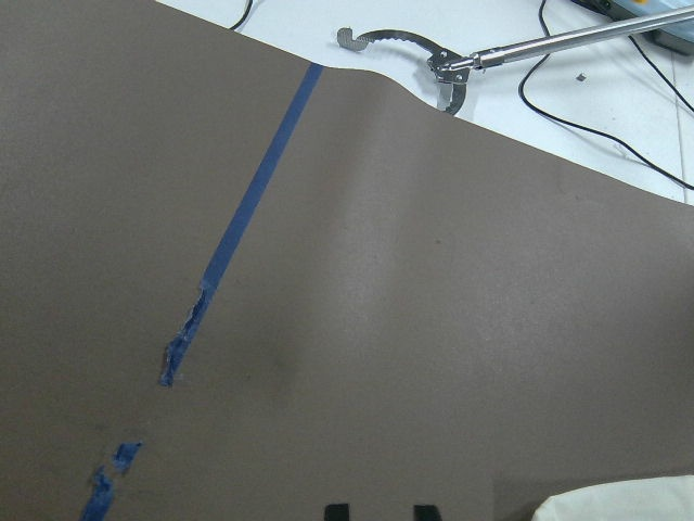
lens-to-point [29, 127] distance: 11.9 inches
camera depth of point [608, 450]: 11.2 inches
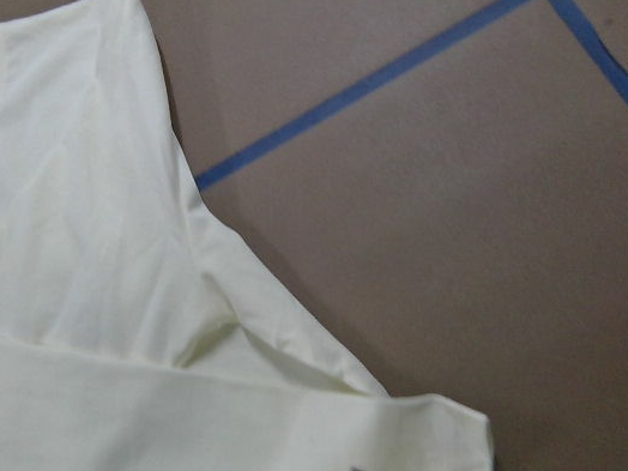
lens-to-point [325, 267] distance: 11.1 inches
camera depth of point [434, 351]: 10.2 inches
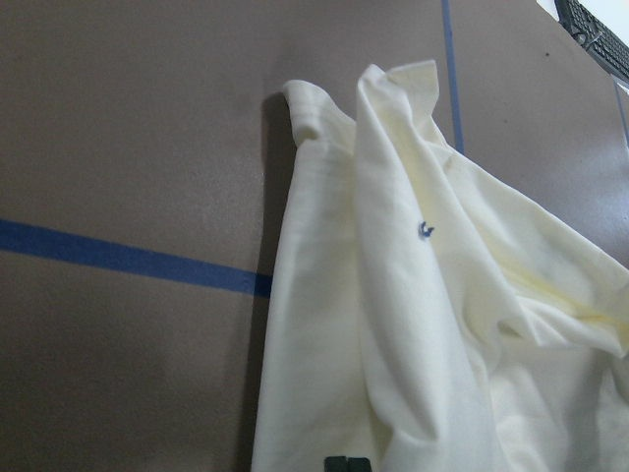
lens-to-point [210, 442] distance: 6.6 inches
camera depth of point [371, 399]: 7.6 inches
